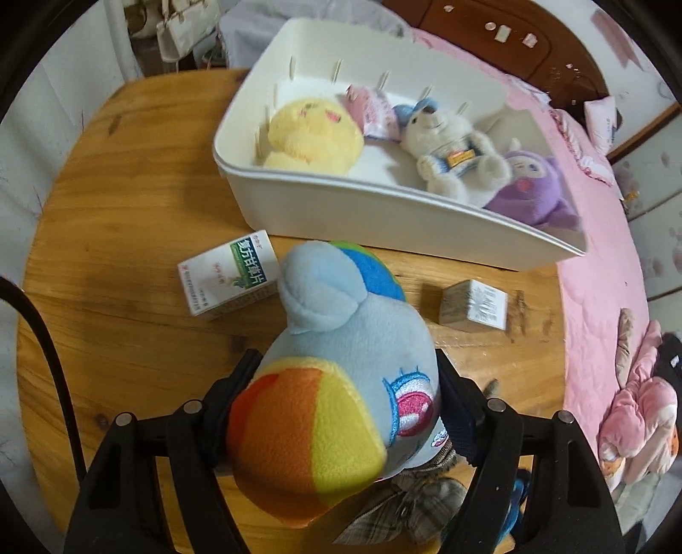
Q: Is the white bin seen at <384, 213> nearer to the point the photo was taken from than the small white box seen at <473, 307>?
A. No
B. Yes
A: B
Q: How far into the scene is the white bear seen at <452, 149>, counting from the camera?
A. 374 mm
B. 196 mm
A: B
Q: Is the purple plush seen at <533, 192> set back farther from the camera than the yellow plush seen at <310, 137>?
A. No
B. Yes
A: B
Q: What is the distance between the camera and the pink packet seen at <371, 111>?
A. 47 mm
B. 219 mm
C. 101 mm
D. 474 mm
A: B
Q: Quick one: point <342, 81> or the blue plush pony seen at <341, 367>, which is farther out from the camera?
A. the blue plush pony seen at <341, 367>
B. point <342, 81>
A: B
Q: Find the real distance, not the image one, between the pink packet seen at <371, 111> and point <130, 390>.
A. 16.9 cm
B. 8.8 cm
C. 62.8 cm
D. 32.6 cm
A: D
